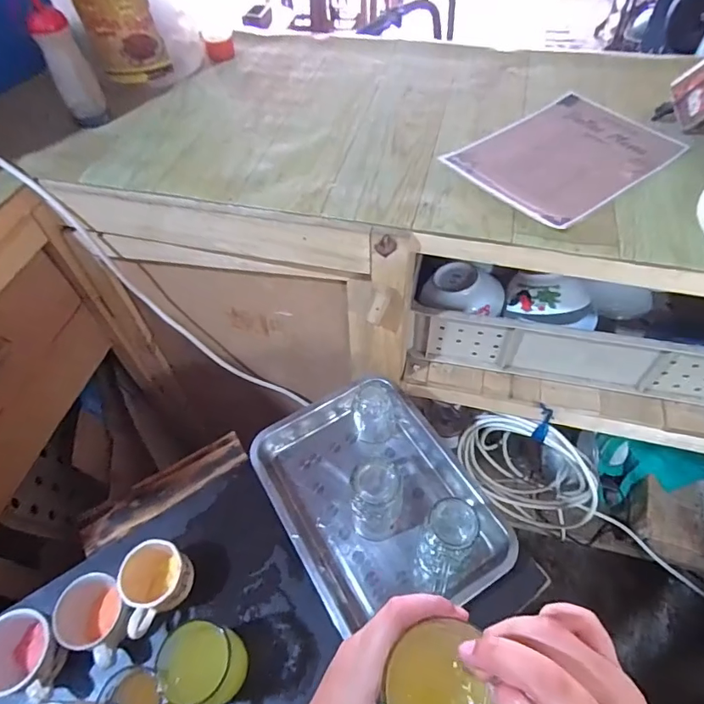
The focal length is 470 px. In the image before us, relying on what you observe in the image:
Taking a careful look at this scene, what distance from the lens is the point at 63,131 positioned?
767 mm

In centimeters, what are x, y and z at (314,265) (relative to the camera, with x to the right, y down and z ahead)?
(-5.5, -12.6, 68.9)

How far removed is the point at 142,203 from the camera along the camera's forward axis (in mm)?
670

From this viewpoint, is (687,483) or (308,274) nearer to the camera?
(308,274)

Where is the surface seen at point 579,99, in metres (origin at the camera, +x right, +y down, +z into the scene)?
(0.365, -0.405, 0.761)

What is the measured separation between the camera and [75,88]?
2.353ft

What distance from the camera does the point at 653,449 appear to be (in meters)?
1.204

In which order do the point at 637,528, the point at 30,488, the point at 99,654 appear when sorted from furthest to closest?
the point at 637,528
the point at 30,488
the point at 99,654

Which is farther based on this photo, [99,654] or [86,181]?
[86,181]

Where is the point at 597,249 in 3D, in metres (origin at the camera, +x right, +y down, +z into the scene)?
(0.298, -0.124, 0.575)

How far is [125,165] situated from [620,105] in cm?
76.5

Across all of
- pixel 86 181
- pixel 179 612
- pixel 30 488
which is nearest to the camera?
pixel 179 612

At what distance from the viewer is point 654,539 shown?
1107 millimetres

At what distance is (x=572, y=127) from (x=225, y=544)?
0.802 metres

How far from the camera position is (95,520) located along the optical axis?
80.2 cm

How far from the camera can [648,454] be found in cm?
119.7

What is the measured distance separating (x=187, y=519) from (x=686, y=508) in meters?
1.131

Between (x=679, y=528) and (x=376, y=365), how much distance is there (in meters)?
0.866

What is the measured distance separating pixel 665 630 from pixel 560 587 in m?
0.250

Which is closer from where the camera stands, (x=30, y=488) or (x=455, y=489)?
(x=455, y=489)

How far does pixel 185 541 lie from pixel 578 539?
0.965 m

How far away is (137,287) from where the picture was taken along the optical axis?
815 millimetres

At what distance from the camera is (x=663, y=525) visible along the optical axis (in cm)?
110.4
